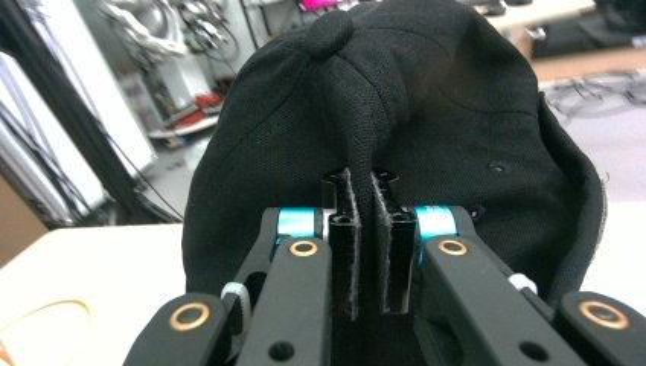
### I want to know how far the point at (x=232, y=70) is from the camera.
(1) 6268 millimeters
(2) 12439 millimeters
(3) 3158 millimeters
3

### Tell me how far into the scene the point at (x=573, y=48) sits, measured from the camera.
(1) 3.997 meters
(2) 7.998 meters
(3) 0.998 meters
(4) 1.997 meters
4

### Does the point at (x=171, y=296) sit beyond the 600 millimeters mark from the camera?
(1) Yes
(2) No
2

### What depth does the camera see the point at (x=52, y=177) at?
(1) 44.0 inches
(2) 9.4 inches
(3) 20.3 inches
1

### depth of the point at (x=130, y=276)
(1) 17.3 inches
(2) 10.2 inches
1

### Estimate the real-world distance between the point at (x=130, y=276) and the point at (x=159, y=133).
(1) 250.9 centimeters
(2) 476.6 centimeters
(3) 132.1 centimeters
1

